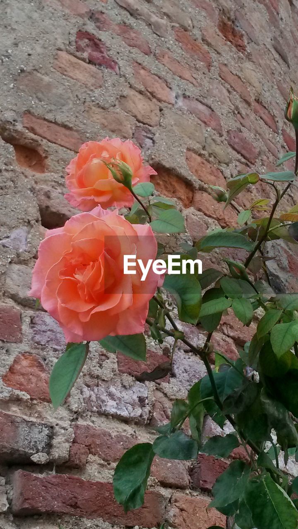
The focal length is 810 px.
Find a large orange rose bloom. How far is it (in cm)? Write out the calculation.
Location: (95, 276)
Edges: (89, 339), (99, 206)
Size in the image = sqrt((99 - 89)^2 + (339 - 206)^2) = 133 px
True size: about 11.9 cm
Distance from the camera = focal length * true size / size in the image = 810 * 11.9 / 133 = 72.5 cm
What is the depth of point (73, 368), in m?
0.783
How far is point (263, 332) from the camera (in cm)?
85.7
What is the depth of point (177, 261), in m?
0.845
